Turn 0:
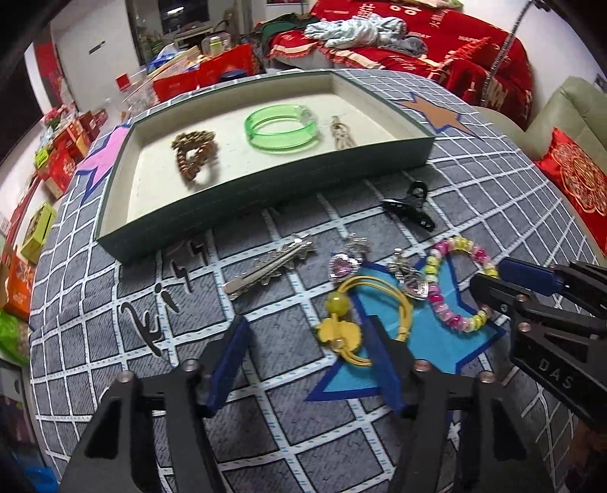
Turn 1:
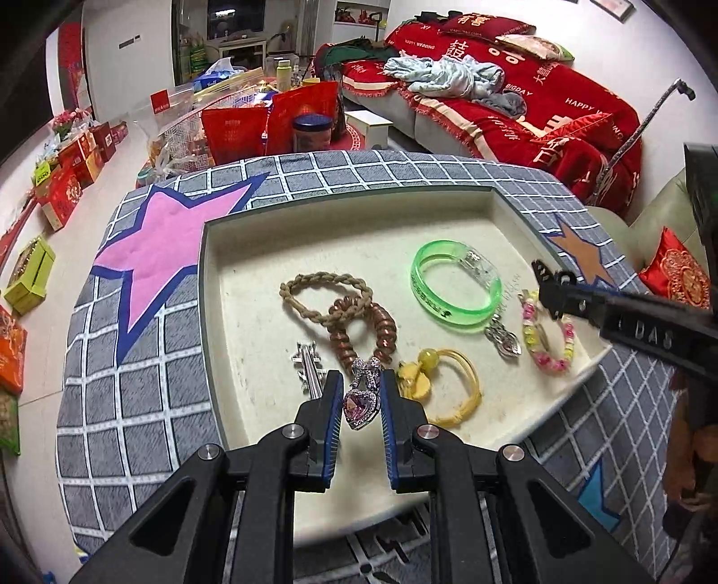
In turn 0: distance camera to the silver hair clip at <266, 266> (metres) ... 0.135
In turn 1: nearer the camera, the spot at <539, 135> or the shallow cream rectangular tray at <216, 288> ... shallow cream rectangular tray at <216, 288>
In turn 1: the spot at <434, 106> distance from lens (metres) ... 1.076
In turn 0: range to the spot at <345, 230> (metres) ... 0.156
